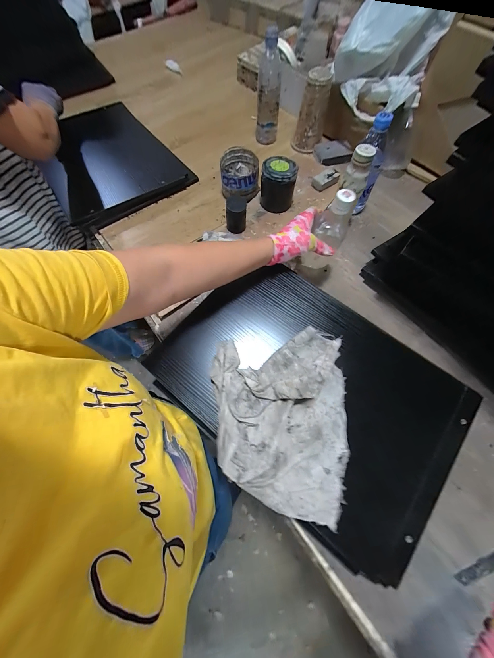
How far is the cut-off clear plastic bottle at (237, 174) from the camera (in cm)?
60.6
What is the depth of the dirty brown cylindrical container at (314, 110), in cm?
63.3
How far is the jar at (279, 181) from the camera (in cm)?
57.4
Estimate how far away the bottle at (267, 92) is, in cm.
61.3
